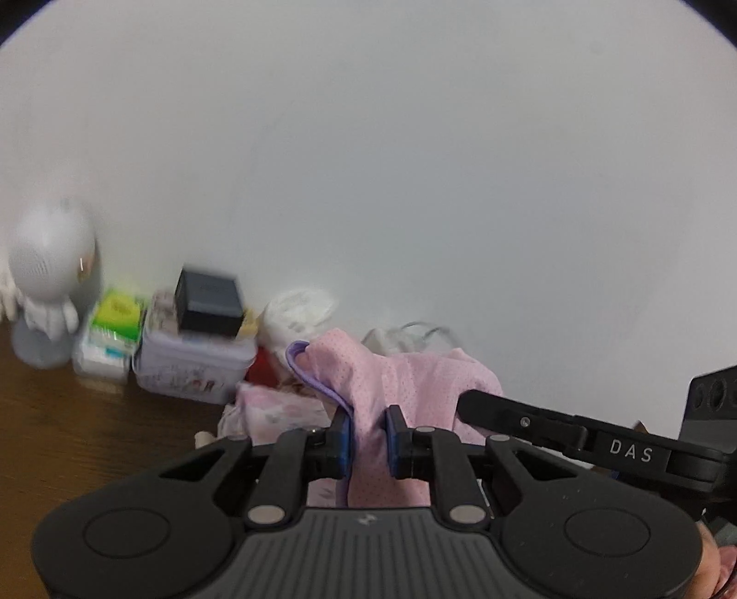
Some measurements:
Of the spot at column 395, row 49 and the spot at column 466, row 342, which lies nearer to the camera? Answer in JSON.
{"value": "spot at column 395, row 49"}
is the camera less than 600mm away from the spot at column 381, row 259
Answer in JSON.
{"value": true}
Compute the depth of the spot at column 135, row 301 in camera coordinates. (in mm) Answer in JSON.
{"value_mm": 256}
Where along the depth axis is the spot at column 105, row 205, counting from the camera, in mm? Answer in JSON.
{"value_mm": 204}
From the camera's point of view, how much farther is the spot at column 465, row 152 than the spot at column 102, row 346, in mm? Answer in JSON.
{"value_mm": 64}
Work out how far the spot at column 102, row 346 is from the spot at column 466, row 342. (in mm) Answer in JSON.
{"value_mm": 434}
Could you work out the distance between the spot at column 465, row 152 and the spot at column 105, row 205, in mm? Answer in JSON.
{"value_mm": 325}
